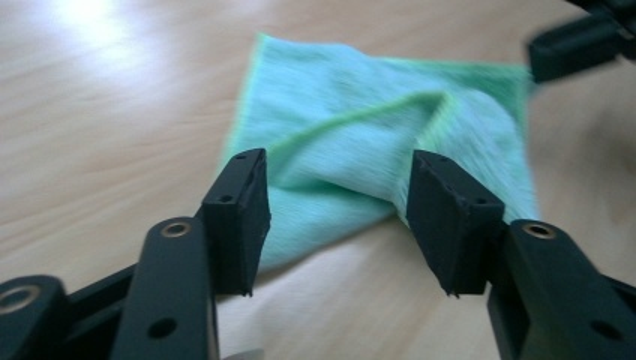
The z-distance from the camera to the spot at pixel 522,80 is twenty-two centimetres.
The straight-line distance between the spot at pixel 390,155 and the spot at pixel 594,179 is sixteen centimetres.
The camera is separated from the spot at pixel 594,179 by twenty-two centimetres.
